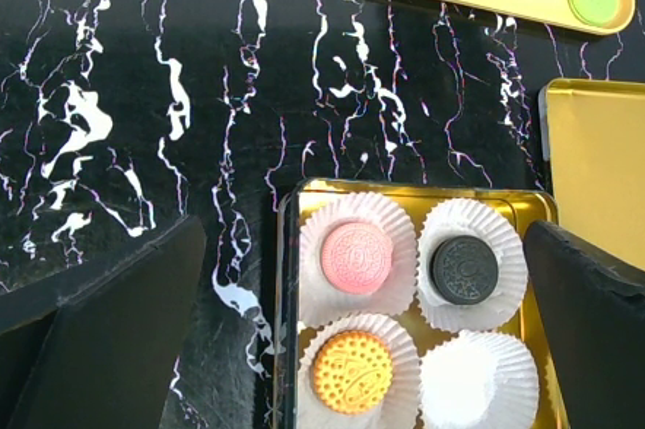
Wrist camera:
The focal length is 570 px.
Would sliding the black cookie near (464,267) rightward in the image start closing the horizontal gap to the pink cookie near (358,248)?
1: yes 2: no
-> 2
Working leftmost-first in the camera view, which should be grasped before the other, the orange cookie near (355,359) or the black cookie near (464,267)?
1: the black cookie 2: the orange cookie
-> 2
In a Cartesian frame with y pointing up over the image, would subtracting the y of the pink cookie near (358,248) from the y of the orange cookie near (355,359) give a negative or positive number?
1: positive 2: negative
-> 2
